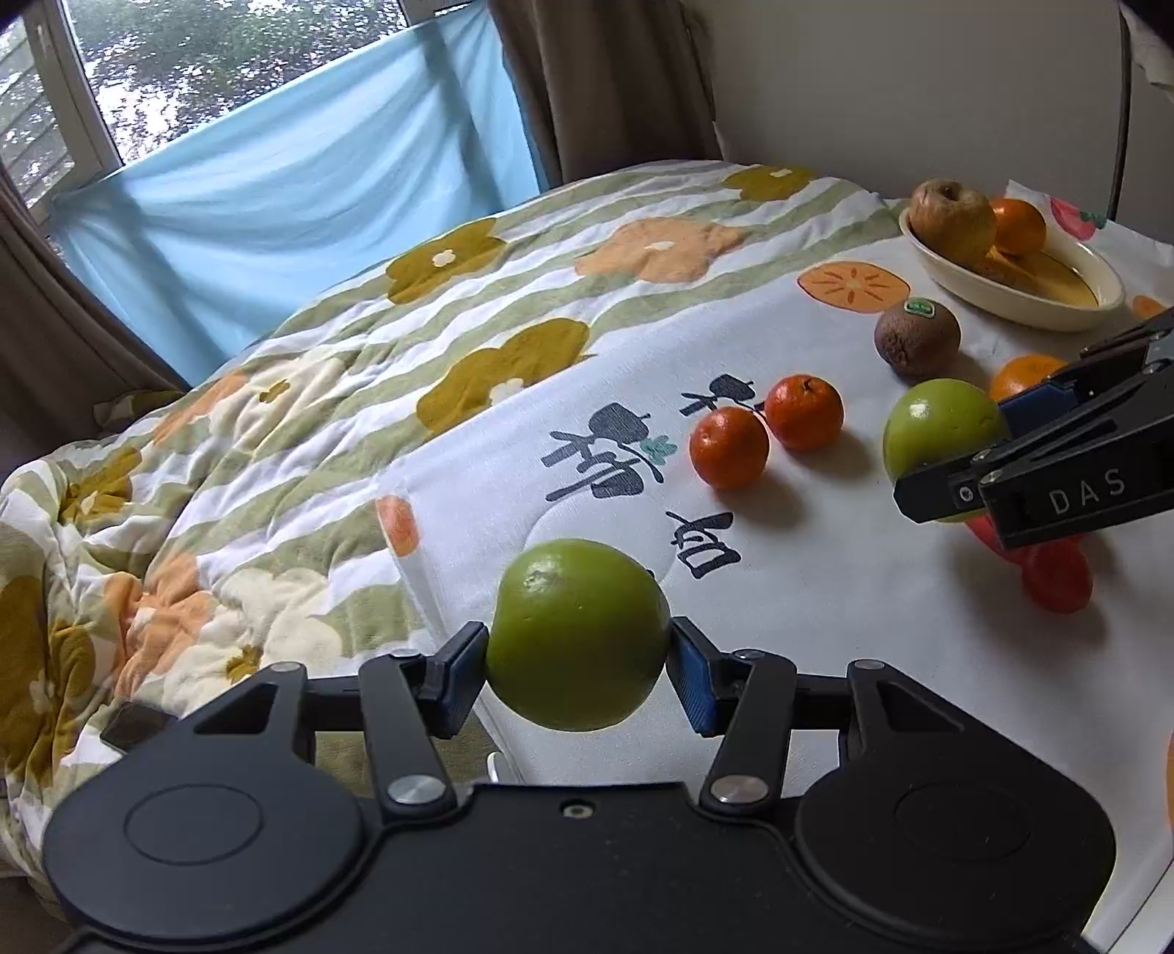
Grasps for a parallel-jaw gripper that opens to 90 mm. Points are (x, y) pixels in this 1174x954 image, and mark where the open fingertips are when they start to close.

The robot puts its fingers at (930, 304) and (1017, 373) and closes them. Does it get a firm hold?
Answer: No

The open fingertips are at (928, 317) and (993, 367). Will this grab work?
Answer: No

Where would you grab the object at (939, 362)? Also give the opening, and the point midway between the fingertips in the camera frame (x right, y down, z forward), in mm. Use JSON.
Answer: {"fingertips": [[866, 324], [970, 387]], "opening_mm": 80, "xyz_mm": [197, -91, 265]}

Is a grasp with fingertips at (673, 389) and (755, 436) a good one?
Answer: No

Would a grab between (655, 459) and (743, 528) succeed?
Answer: No

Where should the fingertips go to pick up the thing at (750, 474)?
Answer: [[685, 426], [790, 504]]

